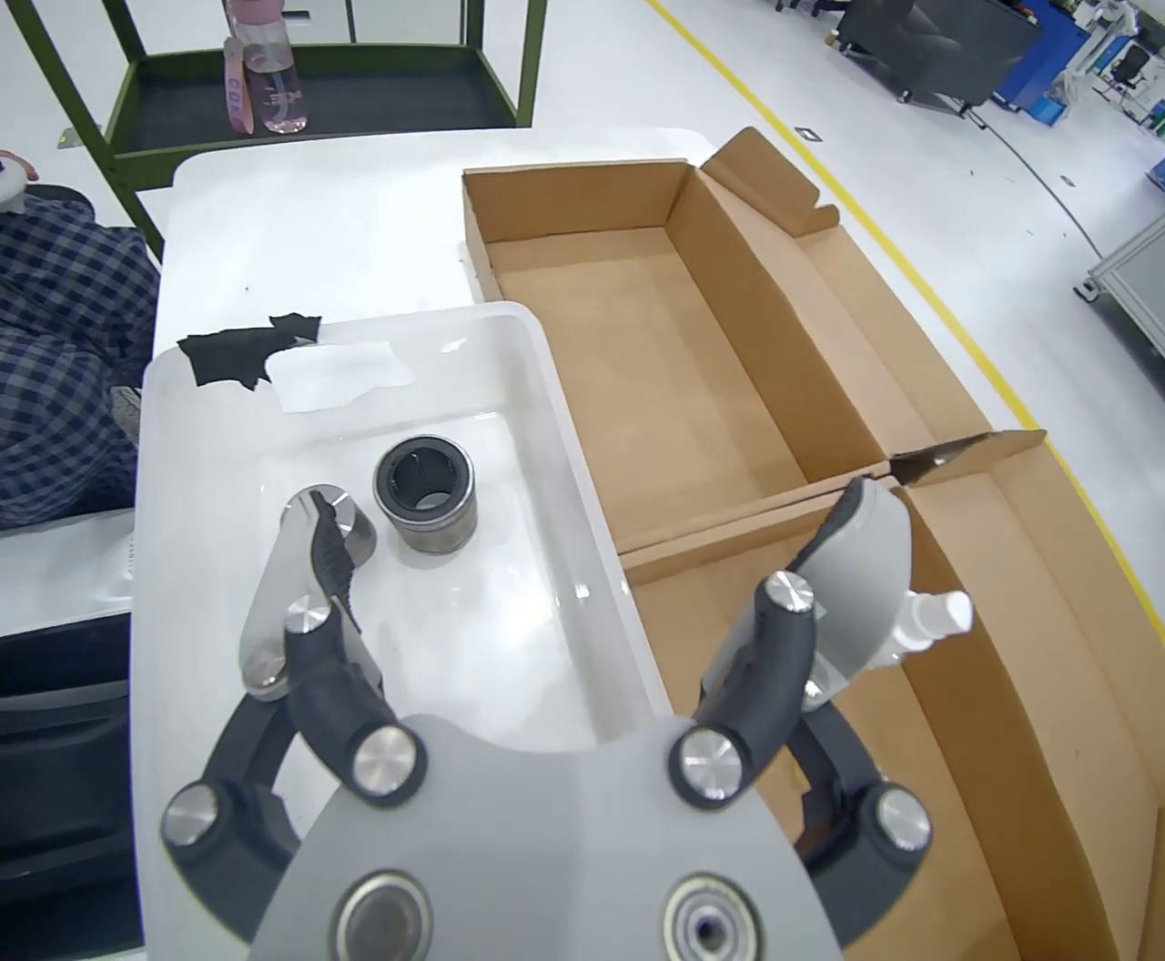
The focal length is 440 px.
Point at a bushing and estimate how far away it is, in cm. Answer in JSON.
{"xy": [428, 492], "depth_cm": 26.8}
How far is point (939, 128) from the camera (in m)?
2.325
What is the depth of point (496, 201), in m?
0.364
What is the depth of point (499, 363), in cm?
28.2
